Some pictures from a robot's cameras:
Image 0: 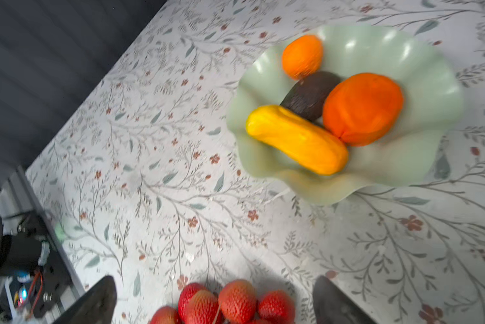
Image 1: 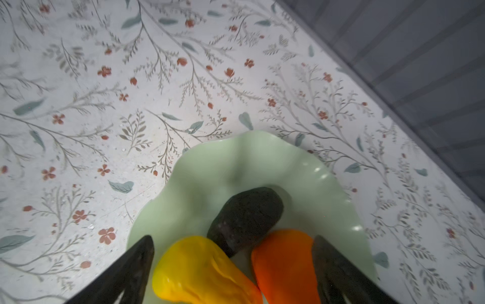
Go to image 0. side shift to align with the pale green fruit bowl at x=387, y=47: right: 203 millimeters
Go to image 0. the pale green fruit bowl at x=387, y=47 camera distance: 252 millimeters
